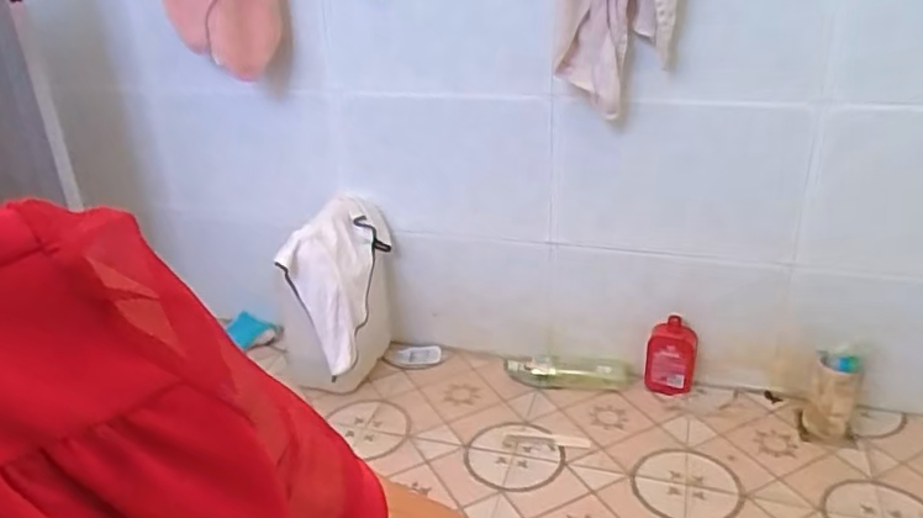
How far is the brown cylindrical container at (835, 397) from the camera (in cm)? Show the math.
Opposite edges: (841, 352), (822, 443)
Actual size ≈ 16.7 cm
Apparent size = √((841 − 822)² + (443 − 352)²) = 93 px
Focal length ≈ 710 px
Distance from the camera = focal length × actual size ÷ apparent size = 710 × 16.7 ÷ 93 = 127.5 cm
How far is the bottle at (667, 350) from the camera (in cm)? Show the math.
Opposite edges: (676, 314), (666, 395)
Actual size ≈ 16.0 cm
Apparent size = √((676 − 666)² + (395 − 314)²) = 82 px
Distance from the camera = focal length × actual size ÷ apparent size = 710 × 16.0 ÷ 82 = 138.5 cm
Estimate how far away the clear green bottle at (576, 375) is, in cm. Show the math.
Opposite edges: (505, 370), (632, 377)
Actual size ≈ 26.0 cm
Apparent size = √((632 − 505)² + (377 − 370)²) = 127 px
Distance from the camera = focal length × actual size ÷ apparent size = 710 × 26.0 ÷ 127 = 145.4 cm
